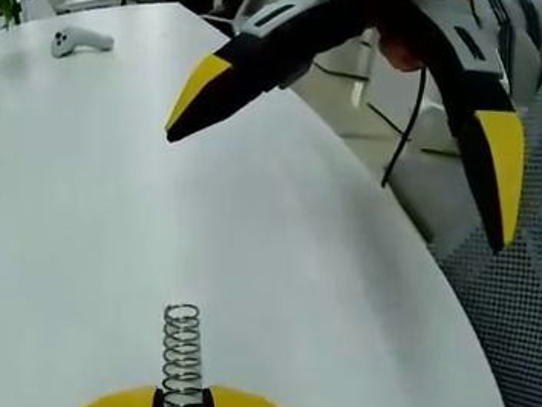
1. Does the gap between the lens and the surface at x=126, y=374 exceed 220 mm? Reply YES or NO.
NO
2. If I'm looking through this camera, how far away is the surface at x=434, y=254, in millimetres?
I'd say 212 mm.
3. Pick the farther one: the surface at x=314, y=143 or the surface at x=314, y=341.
I'd go with the surface at x=314, y=143.
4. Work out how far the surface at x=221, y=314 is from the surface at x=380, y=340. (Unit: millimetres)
Around 82 mm, point to point.
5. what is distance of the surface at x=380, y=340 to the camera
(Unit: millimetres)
The depth is 147 mm.
